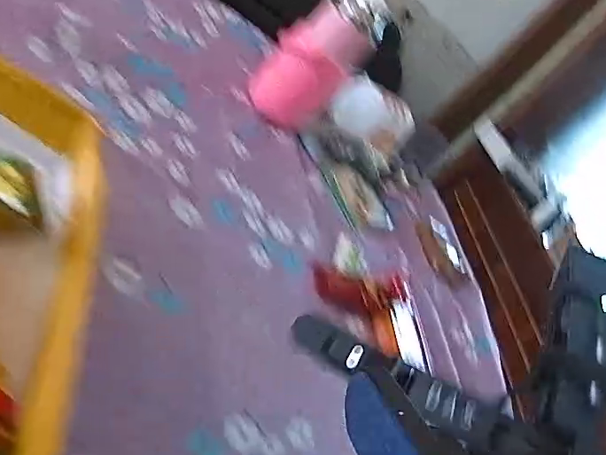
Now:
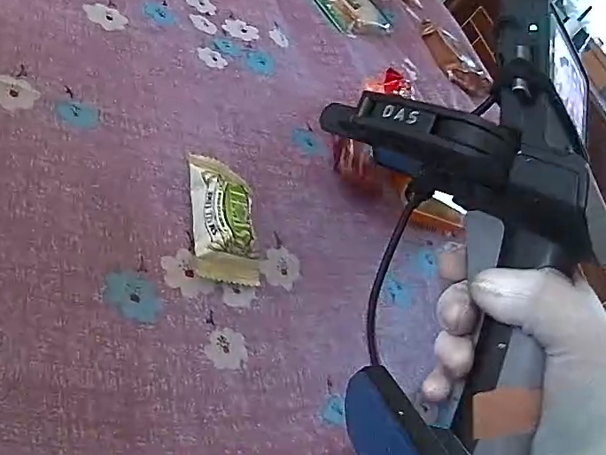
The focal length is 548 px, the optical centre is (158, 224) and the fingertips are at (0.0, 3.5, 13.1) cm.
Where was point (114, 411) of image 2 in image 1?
out of view
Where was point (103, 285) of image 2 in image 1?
[187, 437]
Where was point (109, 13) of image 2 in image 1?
[188, 209]
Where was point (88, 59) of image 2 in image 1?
[175, 251]
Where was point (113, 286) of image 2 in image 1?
[194, 438]
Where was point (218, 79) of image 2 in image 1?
[264, 277]
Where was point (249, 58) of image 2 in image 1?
[285, 257]
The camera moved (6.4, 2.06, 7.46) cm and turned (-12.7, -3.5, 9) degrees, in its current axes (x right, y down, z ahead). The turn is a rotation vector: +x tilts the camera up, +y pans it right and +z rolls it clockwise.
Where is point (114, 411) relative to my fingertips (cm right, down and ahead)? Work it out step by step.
In image 1: out of view, so can't triangulate
Depth by eye ≈ 17.2 cm
Right of the camera ≈ -1.4 cm
Down from the camera ≈ 6.1 cm
Offset = (right, down, depth) − fingertips = (-1.4, 6.1, 17.2) − (0.0, 3.5, 13.1) = (-1.4, 2.6, 4.1) cm
Would the fingertips close on that exact spot? no
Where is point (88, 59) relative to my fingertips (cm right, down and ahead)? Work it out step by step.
In image 1: (175, 251)
Lens distortion: small
With the camera's turn undone = (175, 251) rotated by (12.7, 3.5, -9) degrees = (204, 123)
Shift in x = 204 − 88 = 116 px
Pixels from centre = 204 − 158 = 46 px
Depth = (focal length × move right − pixels from centre × move ahead) ÷ shift = (548 × 6.4 − 46 × 7.46) ÷ 116 = (3507.2 − 343.16) ÷ 116 = 3164.04 ÷ 116 = 27.3 cm
Right of the camera ≈ -3.6 cm
Down from the camera ≈ -8.5 cm
Offset = (right, down, depth) − fingertips = (-3.6, -8.5, 27.3) − (0.0, 3.5, 13.1) = (-3.6, -12.0, 14.2) cm
Would the fingertips close on that exact spot? no
